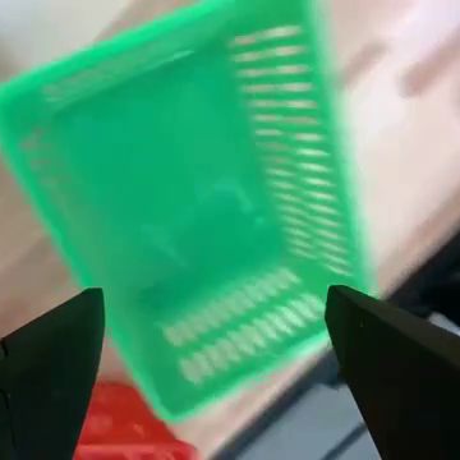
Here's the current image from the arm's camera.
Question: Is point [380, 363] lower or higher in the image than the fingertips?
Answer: Point [380, 363] is lower in the image.

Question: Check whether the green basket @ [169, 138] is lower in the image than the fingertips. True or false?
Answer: False.

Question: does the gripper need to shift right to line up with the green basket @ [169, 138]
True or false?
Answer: False

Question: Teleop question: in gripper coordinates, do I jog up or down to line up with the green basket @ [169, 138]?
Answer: It's up in the gripper's frame.

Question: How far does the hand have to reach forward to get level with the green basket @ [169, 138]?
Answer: The green basket @ [169, 138] is 111 millimeters ahead.

